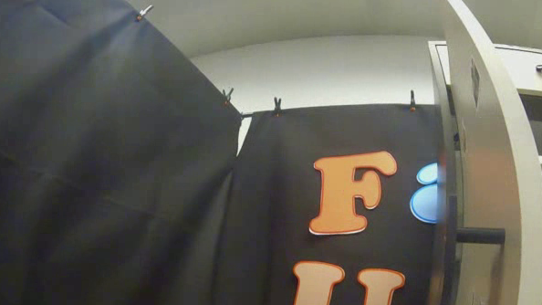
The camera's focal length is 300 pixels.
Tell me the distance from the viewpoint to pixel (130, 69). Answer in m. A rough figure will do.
0.66
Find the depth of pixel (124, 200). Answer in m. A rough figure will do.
0.58
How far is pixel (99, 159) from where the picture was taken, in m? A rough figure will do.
0.54
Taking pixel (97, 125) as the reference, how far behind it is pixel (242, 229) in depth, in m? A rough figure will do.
0.35
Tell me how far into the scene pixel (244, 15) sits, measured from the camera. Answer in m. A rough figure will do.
1.73
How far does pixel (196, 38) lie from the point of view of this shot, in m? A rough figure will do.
1.97
